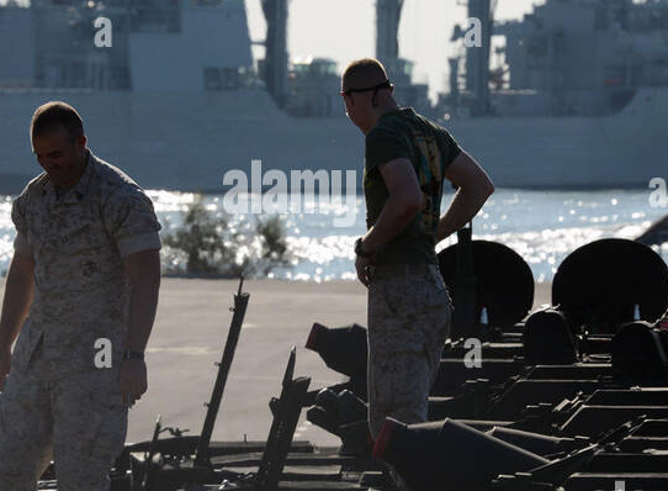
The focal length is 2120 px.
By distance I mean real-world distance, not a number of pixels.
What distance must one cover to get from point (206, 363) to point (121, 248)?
61.9ft

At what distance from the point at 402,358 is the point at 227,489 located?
1.05 meters

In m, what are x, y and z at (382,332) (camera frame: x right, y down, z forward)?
(0.20, 0.35, 8.54)

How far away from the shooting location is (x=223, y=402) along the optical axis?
2248 cm

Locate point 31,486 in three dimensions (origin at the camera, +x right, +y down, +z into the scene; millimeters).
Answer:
(-1177, 937, 8209)

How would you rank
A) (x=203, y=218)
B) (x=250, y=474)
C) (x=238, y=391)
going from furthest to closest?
(x=203, y=218), (x=238, y=391), (x=250, y=474)

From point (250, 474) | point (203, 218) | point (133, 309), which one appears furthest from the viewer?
point (203, 218)

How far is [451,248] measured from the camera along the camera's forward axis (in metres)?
12.4

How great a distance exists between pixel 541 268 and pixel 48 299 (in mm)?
68804

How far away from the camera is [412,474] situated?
24.8ft

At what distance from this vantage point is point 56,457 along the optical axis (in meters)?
8.07

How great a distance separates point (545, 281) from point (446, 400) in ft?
130

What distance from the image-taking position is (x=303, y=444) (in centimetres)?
1229

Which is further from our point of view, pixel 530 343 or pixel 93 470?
pixel 530 343

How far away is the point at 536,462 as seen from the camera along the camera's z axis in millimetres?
7636

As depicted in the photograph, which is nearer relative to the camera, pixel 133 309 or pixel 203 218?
pixel 133 309

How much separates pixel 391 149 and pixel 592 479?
193 cm

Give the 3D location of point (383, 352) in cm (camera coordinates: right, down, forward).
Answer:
(20, 43, 857)

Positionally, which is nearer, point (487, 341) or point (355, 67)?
point (355, 67)

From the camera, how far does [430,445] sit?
757cm

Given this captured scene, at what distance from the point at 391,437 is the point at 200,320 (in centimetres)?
2699

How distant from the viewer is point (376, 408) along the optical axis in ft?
28.3

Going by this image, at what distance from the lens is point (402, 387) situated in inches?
338
